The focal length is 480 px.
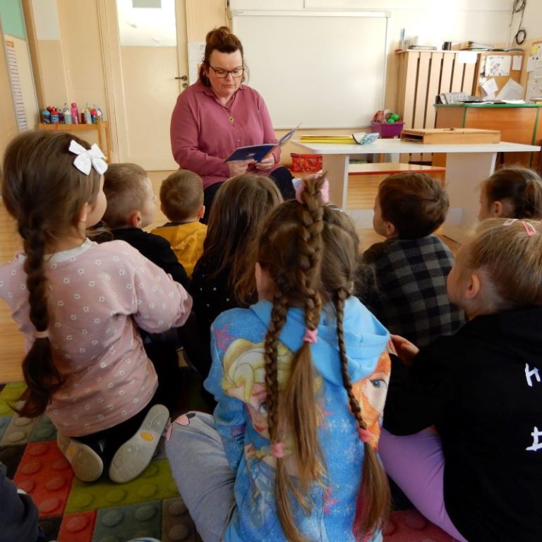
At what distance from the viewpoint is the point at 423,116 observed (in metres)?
5.94

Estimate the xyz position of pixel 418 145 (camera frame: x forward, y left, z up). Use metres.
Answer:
(2.70, -0.82, 0.70)

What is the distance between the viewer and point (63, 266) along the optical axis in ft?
3.28

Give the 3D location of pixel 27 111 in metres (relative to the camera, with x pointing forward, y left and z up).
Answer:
(5.02, 2.53, 1.66)

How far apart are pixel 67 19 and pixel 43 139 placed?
17.5ft

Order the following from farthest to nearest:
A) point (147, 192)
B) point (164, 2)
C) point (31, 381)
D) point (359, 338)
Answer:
point (164, 2), point (147, 192), point (31, 381), point (359, 338)

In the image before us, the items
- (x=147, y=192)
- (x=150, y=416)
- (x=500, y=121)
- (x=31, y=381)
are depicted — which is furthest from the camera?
(x=500, y=121)

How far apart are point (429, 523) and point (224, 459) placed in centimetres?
50

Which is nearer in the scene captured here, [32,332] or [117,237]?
[32,332]

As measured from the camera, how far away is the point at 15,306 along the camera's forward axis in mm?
1055

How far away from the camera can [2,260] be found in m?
2.84

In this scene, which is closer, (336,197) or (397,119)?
(336,197)

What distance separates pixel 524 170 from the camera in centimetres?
160

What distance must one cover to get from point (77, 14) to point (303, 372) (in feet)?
19.6

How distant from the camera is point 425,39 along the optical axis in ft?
19.1

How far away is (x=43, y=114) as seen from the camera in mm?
5238

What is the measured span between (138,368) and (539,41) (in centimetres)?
614

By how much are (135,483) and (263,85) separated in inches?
216

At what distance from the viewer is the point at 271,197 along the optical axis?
4.21 feet

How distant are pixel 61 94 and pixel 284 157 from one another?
2710mm

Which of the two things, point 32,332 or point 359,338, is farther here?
point 32,332

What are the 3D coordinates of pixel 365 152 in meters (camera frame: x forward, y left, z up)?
(2.54, -0.50, 0.62)

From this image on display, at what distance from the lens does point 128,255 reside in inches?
42.9
